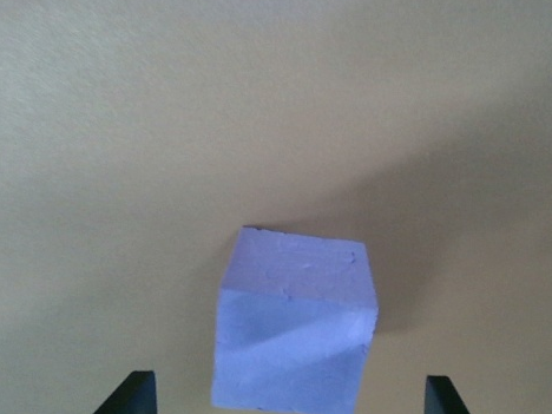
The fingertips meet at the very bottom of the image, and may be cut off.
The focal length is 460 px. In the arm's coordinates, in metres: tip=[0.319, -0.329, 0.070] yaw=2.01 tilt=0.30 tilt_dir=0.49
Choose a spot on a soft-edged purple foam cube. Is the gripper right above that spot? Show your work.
Soft-edged purple foam cube: pixel (291, 321)
Going straight down, the gripper lands at: (293, 360)
Offset right in the image ≈ 0.001 m
Offset up in the image ≈ 0.018 m
Image right, in the arm's axes = (cos(yaw), sin(yaw)) = (cos(2.01), sin(2.01)) = (-0.425, 0.905)
Image up, in the arm's axes = (-sin(yaw), cos(yaw)) = (-0.905, -0.425)
Move = offset right * image right + offset up * image up = 0.001 * (-0.425, 0.905) + 0.018 * (-0.905, -0.425) = (-0.017, -0.007) m
Goal = tip + move = (0.319, -0.329) + (-0.017, -0.007) = (0.302, -0.336) m
Length of the move = sqrt((-0.017)^2 + (-0.007)^2) = 0.018 m
Lined up (within 0.02 m)? 0.018 < 0.02, so yes
